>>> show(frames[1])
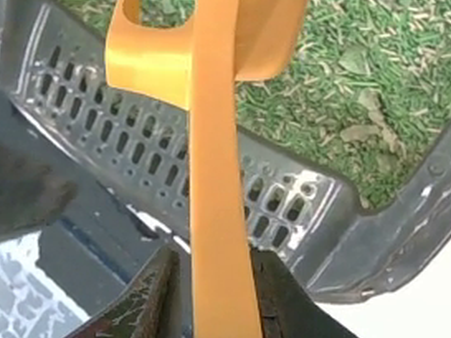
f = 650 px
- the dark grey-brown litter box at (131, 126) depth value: 314 mm.
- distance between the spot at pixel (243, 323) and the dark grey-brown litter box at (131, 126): 228 mm.
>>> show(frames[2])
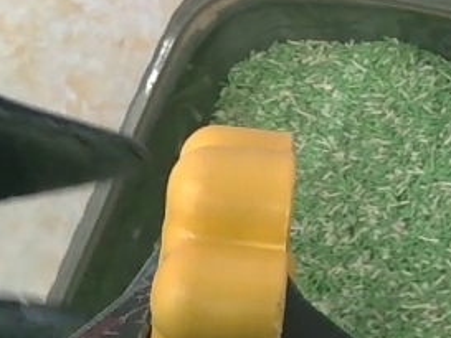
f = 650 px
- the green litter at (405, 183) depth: 338 mm.
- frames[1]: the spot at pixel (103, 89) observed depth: 314 mm.
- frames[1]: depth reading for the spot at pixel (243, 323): 95 mm.
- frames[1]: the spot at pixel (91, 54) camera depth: 304 mm.
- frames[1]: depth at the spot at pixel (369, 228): 258 mm.
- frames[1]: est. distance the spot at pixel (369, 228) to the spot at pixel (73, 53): 162 mm.
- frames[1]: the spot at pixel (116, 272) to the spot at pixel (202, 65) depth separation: 328 mm.
